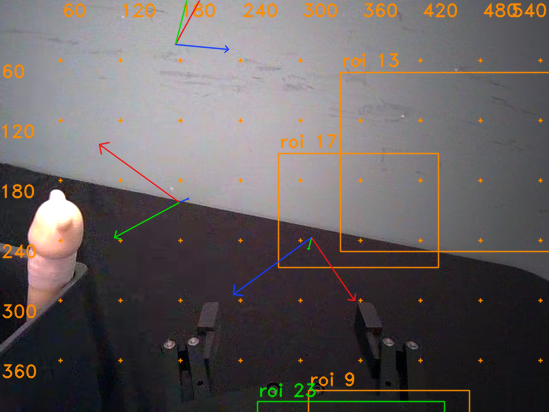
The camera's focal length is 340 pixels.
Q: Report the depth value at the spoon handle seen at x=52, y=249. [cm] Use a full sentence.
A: From where the picture was taken, the spoon handle seen at x=52, y=249 is about 11.8 cm away.
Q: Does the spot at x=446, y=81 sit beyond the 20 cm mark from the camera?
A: Yes
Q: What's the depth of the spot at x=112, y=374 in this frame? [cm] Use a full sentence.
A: From the viewpoint of this photo, the spot at x=112, y=374 is 23.3 cm away.
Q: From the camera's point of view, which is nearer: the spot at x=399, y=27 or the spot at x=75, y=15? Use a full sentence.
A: Between the spot at x=399, y=27 and the spot at x=75, y=15, the lens is nearest to the spot at x=399, y=27.
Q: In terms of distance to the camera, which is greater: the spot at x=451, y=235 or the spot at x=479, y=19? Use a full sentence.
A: Of the spot at x=451, y=235 and the spot at x=479, y=19, the camera is farther from the spot at x=451, y=235.
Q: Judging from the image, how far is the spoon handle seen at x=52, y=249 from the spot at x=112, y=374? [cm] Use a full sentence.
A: The actual distance between the spoon handle seen at x=52, y=249 and the spot at x=112, y=374 is close to 15.7 cm.
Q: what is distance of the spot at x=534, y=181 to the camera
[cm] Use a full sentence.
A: The spot at x=534, y=181 has a depth from the camera of 36.1 cm.
